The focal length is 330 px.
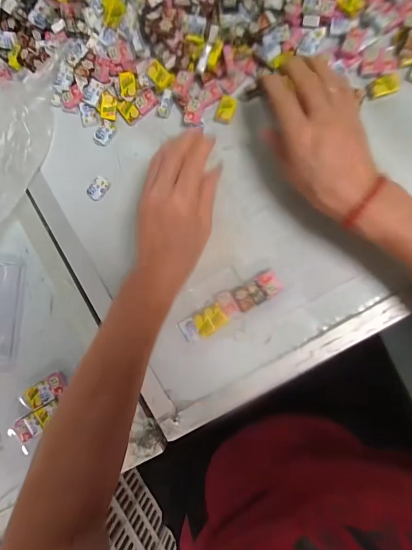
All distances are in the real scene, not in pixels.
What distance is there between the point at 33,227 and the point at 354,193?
1.195 feet

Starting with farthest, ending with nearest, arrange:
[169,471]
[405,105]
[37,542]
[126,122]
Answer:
[169,471] → [126,122] → [405,105] → [37,542]

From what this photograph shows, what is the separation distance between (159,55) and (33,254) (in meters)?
0.275

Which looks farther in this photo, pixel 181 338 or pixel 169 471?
pixel 169 471

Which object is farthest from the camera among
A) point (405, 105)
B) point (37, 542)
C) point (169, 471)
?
point (169, 471)

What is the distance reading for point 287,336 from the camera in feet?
1.159

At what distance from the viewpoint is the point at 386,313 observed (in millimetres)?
330

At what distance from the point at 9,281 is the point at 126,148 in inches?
8.74

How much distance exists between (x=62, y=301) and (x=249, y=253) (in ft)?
0.765

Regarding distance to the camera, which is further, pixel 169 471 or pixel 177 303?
pixel 169 471

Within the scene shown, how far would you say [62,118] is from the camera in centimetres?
39.6

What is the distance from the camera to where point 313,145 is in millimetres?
260

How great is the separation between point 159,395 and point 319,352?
0.610ft

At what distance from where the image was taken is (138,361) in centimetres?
27.9

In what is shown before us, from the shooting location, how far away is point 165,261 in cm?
27.7

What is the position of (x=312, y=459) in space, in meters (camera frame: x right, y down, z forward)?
(0.104, 0.180, 0.325)

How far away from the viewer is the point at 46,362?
1.368 feet

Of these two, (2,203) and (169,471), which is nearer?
(2,203)

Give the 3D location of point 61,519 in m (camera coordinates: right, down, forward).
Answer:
(-0.099, 0.168, 0.241)

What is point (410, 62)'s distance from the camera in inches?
12.20

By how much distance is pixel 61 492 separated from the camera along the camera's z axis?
0.245 metres

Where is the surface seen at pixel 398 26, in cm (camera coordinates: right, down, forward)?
(19.4, -25.1, 31.5)

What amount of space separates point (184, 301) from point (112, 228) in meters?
0.124
